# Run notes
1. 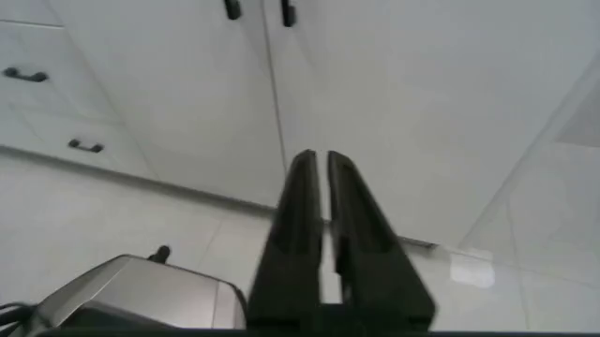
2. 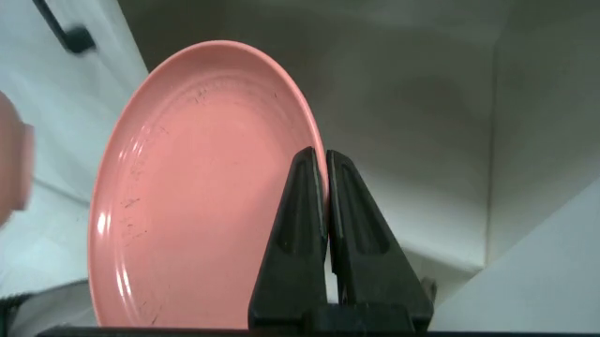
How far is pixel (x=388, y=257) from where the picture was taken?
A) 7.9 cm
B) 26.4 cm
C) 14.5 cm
A) 7.9 cm
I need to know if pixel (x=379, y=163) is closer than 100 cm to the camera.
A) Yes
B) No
A) Yes
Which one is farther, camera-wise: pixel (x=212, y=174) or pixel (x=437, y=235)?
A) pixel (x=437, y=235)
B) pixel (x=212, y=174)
A) pixel (x=437, y=235)
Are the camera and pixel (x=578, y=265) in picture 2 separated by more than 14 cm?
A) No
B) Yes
B) Yes
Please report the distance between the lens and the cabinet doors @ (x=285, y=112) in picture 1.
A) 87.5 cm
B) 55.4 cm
B) 55.4 cm
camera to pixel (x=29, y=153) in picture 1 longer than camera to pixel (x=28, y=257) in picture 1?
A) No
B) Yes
B) Yes
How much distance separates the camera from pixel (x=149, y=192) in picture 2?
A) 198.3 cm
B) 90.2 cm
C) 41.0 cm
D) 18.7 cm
D) 18.7 cm
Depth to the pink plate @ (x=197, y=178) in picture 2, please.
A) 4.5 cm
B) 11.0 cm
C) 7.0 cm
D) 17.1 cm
D) 17.1 cm
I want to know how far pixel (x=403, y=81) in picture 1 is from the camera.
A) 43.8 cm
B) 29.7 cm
A) 43.8 cm
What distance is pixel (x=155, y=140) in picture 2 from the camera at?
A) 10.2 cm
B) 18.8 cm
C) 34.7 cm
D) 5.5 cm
B) 18.8 cm
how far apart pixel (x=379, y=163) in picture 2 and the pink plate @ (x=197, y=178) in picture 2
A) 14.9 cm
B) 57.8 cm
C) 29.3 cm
C) 29.3 cm
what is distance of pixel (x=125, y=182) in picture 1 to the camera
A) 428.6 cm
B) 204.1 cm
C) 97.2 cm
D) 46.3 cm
C) 97.2 cm
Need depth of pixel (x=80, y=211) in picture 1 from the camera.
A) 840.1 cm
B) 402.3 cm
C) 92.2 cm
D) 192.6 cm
C) 92.2 cm
